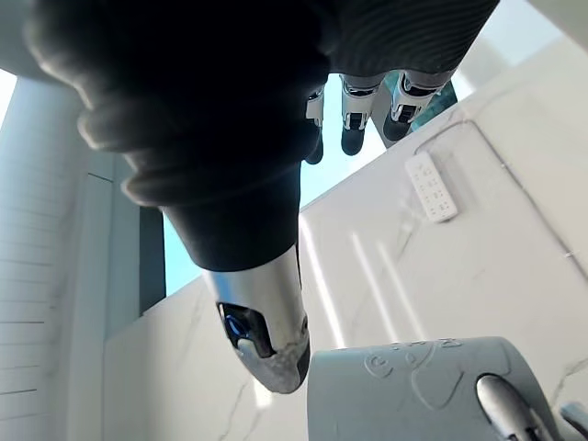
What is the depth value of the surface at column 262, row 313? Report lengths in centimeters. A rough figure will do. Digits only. 7
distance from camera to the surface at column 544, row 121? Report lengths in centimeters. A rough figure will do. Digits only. 55
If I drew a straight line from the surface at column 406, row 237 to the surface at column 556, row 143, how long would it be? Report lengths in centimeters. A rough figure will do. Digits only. 38
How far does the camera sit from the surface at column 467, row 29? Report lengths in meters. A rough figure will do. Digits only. 0.07
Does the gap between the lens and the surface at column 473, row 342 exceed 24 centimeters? No.
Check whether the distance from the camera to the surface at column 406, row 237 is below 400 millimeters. No.
